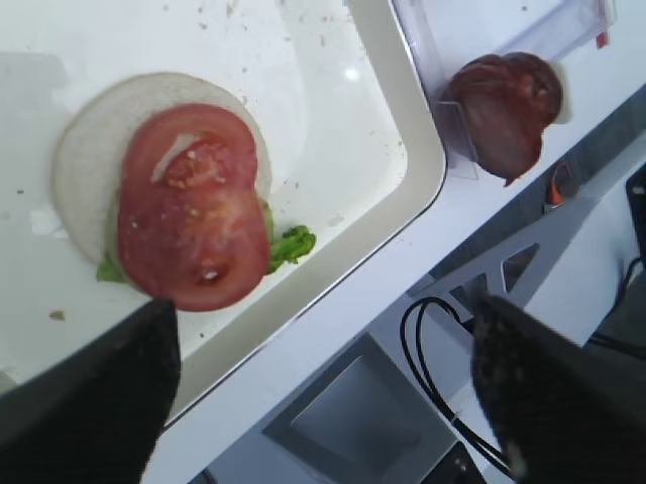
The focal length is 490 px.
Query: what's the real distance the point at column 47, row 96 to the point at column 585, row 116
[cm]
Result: 36.3 centimetres.
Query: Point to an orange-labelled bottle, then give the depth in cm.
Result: Not in view.
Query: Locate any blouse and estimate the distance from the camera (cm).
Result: Not in this picture.
